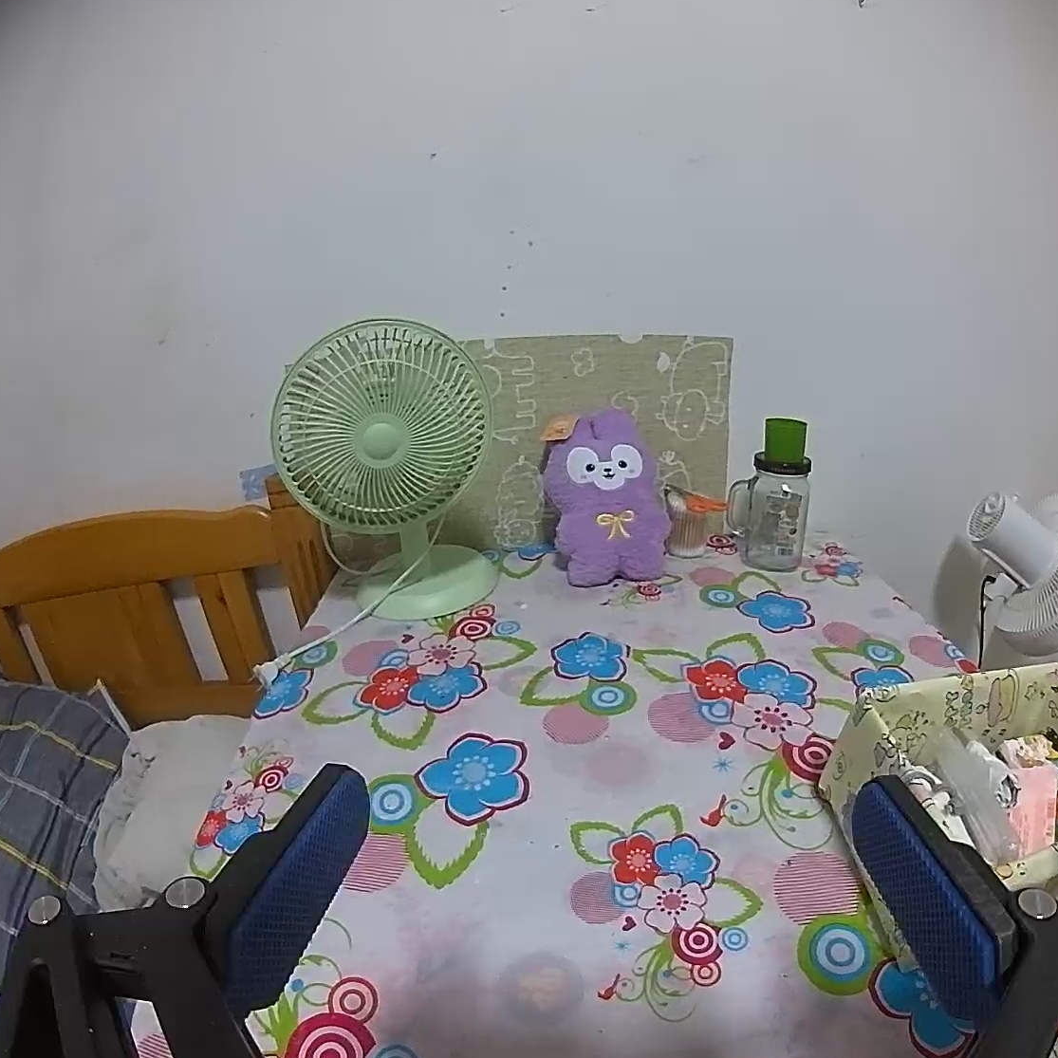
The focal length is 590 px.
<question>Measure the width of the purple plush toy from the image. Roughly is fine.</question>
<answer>Roughly 129 millimeters.</answer>
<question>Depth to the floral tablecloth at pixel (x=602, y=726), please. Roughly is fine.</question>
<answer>I'd estimate 471 millimeters.</answer>
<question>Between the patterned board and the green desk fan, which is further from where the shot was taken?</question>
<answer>Probably the patterned board.</answer>
